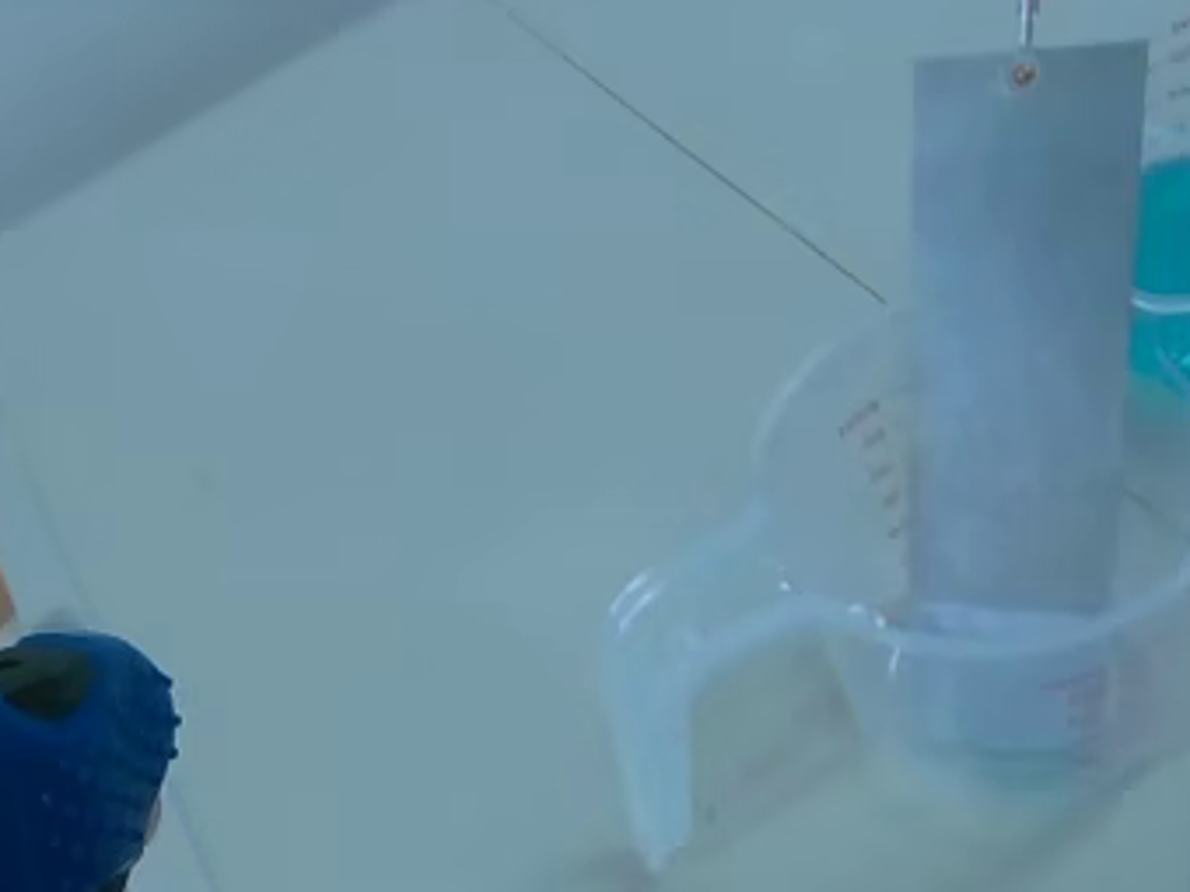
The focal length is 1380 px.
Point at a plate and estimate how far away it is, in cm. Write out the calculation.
Pixel: (1027, 362)
Endpoints: (1011, 613), (1032, 37)
Size in the image = √((1032 - 1011)² + (613 - 37)²) = 576 px
True size ≈ 12.2 cm
Distance from the camera = focal length · true size / size in the image = 1380 · 12.2 / 576 = 29.2 cm
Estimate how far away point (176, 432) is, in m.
0.478
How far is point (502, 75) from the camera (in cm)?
54.4
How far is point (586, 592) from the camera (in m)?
0.392
